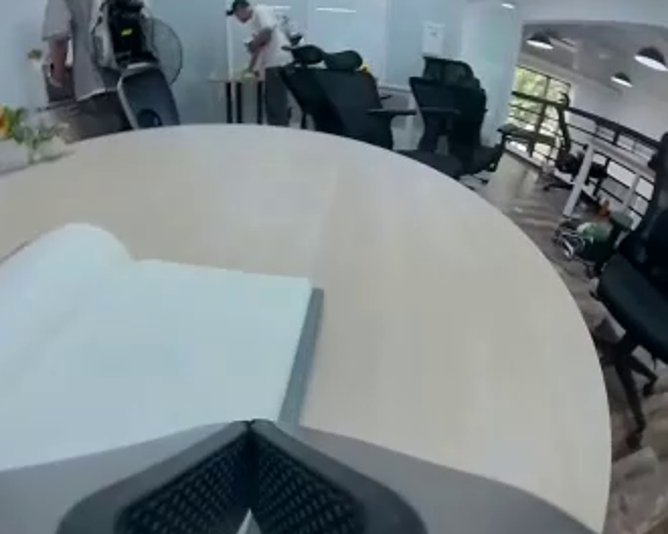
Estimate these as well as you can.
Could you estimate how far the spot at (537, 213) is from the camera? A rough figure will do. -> I'd estimate 270cm.
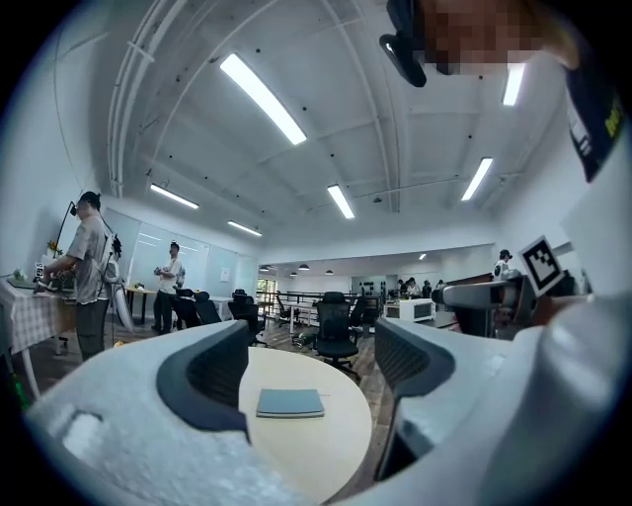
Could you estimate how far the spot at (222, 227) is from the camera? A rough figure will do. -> I'd estimate 470cm.
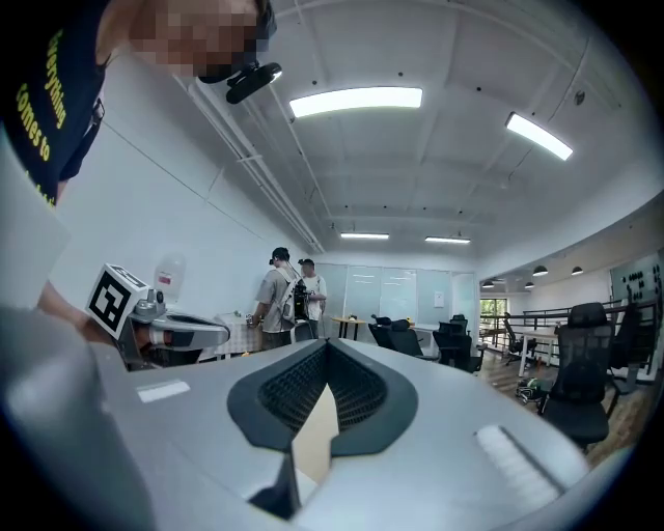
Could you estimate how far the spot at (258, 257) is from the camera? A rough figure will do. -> I'd estimate 284cm.
